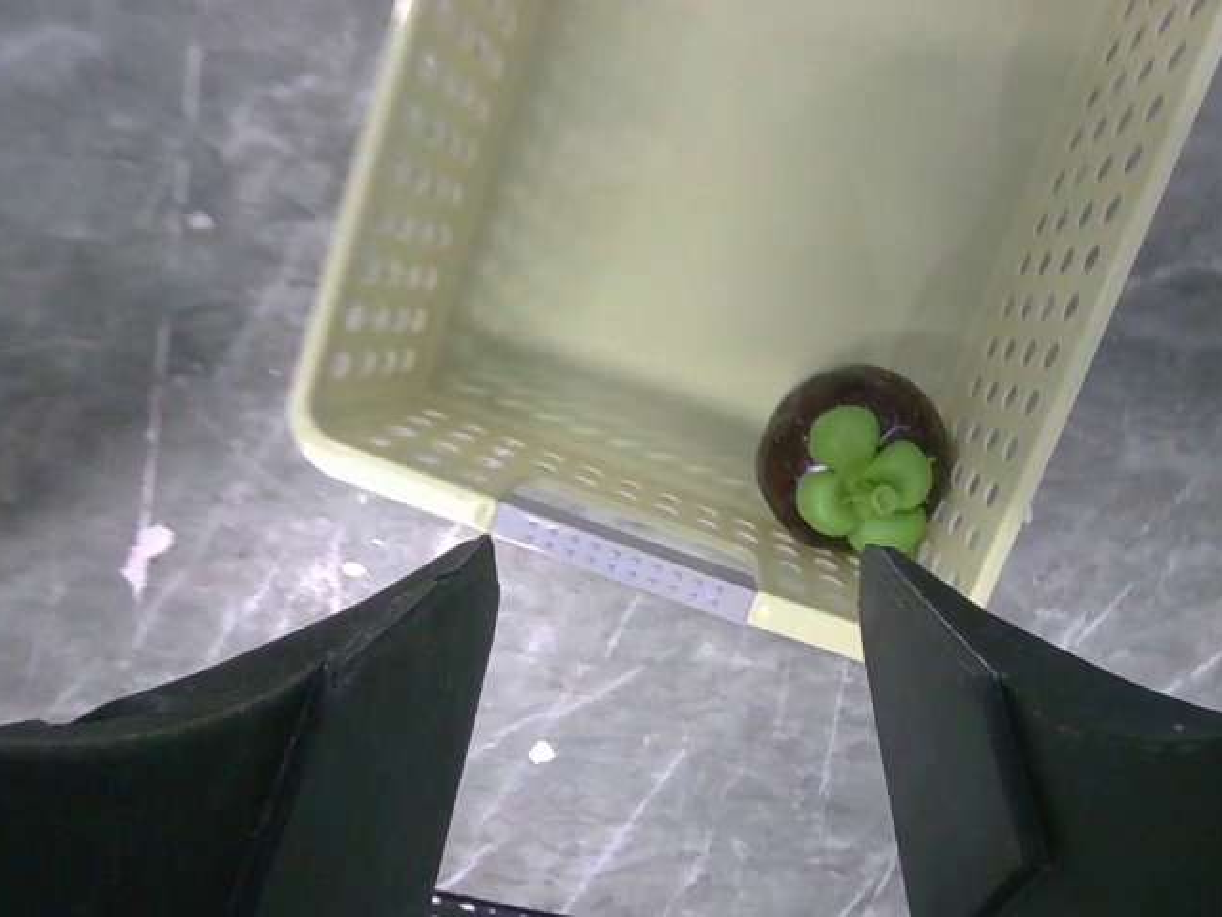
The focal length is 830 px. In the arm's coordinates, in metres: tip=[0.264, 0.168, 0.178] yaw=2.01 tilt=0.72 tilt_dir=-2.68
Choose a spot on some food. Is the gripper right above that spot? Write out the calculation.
Food: at (856, 438)
Going straight down, the gripper lands at: (711, 435)
Error right in the image ≈ 0.046 m
Error up in the image ≈ 0.007 m
Image right, in the arm's axes = (cos(yaw), sin(yaw)) = (cos(2.01), sin(2.01)) = (-0.425, 0.905)
Image up, in the arm's axes = (-sin(yaw), cos(yaw)) = (-0.905, -0.425)
Move = error right * image right + error up * image up = 0.046 * (-0.425, 0.905) + 0.007 * (-0.905, -0.425) = (-0.026, 0.039) m
Target = tip + move = (0.264, 0.168) + (-0.026, 0.039) = (0.238, 0.207) m
Distance to move = sqrt((-0.026)^2 + 0.039^2) = 0.047 m
Lined up (within 0.02 m)? 0.047 >= 0.02, so no
